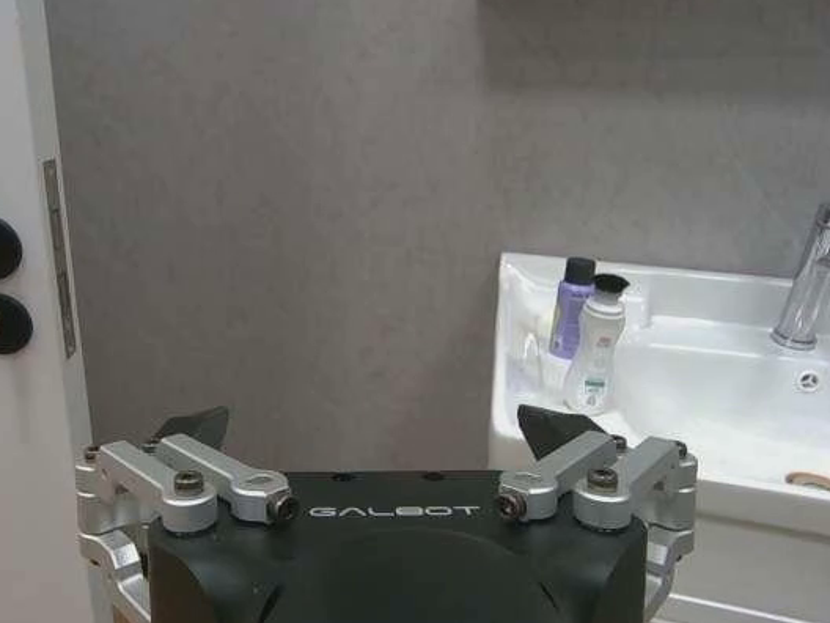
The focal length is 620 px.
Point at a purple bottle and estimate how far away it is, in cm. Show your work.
Pixel: (576, 274)
Opposite edges: (557, 356), (584, 258)
Size in pixels = √((584 − 557)² + (356 − 258)²) = 102 px
Real size ≈ 12.9 cm
Distance = focal length × real size ÷ size in pixels = 620 × 12.9 ÷ 102 = 78.4 cm
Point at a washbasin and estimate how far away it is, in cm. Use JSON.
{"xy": [705, 378], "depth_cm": 81.5}
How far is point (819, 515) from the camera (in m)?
0.49
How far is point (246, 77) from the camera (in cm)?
97.4
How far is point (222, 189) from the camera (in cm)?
104.6
